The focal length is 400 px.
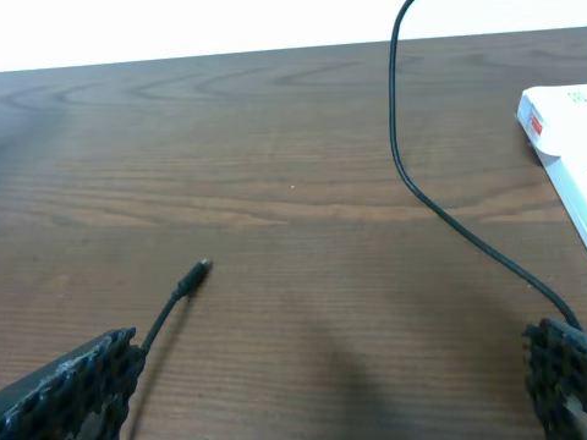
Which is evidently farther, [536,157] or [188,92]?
[188,92]

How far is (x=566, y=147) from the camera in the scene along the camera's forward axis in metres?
0.261

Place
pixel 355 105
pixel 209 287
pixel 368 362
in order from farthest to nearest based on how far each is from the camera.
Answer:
pixel 355 105 > pixel 209 287 > pixel 368 362

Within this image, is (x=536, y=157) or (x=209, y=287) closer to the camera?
(x=209, y=287)

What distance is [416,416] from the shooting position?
0.184m

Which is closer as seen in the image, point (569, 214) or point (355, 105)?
point (569, 214)

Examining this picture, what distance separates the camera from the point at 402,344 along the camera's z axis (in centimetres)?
21.2

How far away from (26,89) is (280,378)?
23.40 inches

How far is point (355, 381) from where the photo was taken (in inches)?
7.94

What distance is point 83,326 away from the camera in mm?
261

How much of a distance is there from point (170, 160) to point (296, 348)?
0.791 ft

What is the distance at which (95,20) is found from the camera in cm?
58.1

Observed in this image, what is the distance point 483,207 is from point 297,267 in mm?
138

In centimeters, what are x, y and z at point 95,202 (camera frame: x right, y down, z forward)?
(-17.2, -1.6, 35.9)

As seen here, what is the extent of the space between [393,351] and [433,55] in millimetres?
384

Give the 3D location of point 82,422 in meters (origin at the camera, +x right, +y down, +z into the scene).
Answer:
(-0.039, 0.037, 0.076)

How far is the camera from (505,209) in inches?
10.50

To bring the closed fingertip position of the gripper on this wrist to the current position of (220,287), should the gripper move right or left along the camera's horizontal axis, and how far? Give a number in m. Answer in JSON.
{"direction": "left", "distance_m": 0.054}

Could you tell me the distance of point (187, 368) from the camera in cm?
22.6

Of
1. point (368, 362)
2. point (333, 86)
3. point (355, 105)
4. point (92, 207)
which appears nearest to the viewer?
point (368, 362)

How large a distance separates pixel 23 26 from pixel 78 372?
27.83 inches

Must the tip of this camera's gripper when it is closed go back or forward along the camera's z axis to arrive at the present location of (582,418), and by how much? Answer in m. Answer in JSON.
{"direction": "back", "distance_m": 0.023}

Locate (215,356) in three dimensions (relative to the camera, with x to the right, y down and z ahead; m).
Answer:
(-0.043, 0.077, 0.228)

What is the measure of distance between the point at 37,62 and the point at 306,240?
23.69 inches

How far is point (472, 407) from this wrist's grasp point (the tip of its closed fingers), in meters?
0.129

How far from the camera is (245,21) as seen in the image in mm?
548

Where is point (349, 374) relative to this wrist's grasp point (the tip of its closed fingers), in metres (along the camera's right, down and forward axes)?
(0.022, 0.046, 0.110)
